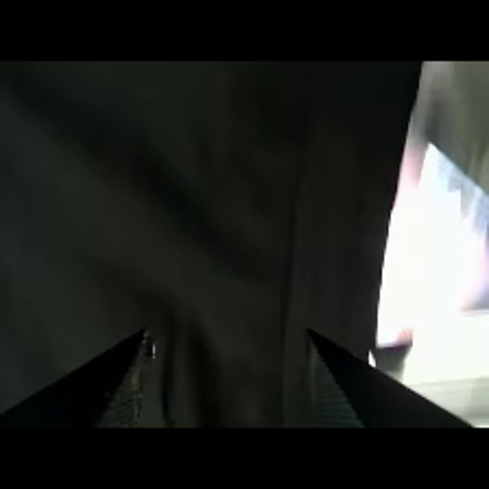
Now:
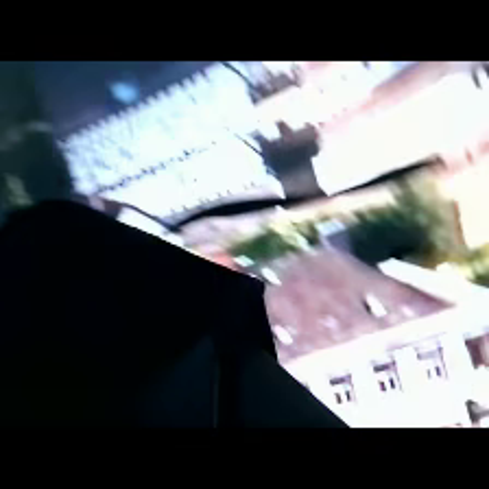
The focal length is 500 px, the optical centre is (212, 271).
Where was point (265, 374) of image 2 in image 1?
on the gripper
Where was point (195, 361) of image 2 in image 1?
on the gripper
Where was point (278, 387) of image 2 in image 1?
on the gripper
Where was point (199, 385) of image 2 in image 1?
on the gripper
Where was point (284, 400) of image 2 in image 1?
on the gripper
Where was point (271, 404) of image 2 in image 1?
on the gripper
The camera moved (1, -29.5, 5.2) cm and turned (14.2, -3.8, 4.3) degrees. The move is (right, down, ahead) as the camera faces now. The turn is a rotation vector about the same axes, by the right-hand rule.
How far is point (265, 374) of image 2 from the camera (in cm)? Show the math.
Same point in image 1: it moves with the camera, so can't triangulate
Estimated depth ≈ 12.7 cm
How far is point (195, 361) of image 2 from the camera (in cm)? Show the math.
Same point in image 1: it moves with the camera, so can't triangulate
Estimated depth ≈ 13.2 cm
